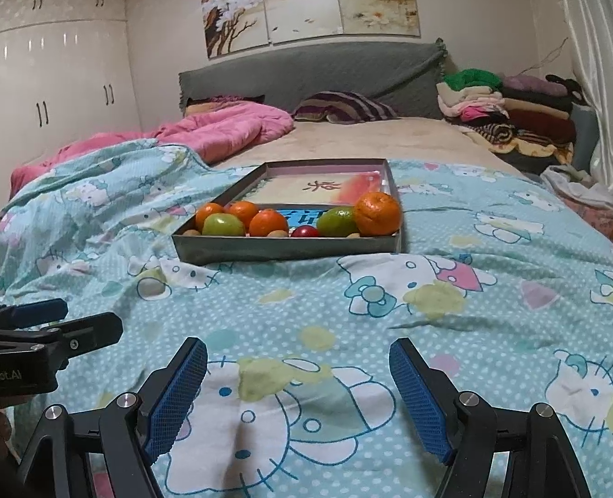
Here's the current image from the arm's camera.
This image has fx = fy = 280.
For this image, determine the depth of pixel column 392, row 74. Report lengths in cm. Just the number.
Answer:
169.5
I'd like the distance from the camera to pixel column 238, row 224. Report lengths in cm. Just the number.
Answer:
27.8
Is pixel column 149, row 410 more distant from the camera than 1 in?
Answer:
Yes.
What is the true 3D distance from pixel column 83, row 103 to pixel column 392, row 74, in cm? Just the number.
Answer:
259.9
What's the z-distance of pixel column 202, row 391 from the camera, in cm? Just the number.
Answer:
13.7
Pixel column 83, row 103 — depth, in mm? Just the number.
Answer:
1703
